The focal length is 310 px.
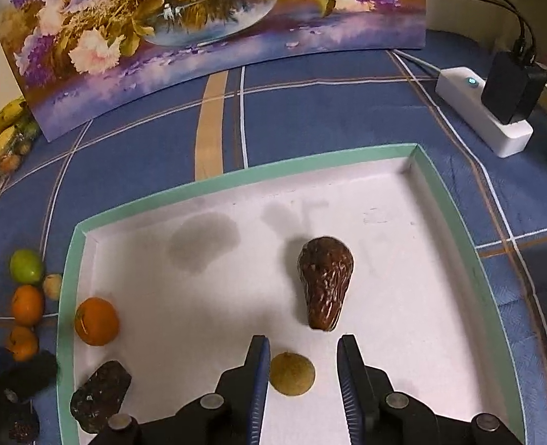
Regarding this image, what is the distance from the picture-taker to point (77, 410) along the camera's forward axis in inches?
5.54

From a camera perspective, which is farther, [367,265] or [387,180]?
[387,180]

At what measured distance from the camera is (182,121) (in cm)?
31.0

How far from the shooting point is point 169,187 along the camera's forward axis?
0.258 meters

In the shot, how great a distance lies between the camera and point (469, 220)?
19.8 centimetres

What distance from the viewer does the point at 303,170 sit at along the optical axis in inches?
8.75

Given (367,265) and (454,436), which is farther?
(367,265)

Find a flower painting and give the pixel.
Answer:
(203, 0)

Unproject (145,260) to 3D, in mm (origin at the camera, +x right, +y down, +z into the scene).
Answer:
(-103, 27, 226)

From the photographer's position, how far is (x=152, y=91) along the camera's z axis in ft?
1.221

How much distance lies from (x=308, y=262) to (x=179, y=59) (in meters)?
0.329

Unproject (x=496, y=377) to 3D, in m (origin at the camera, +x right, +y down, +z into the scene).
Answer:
(0.133, 0.089, 0.127)

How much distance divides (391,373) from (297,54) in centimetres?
37.2

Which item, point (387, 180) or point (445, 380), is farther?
point (387, 180)

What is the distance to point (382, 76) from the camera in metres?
0.311

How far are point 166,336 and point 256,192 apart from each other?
4.93 inches

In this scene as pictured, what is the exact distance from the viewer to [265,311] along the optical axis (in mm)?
188

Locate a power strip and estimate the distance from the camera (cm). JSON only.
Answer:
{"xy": [480, 109], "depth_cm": 23.2}

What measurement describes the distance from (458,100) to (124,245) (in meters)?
0.351

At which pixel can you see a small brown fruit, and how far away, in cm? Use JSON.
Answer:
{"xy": [292, 374], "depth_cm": 14.5}
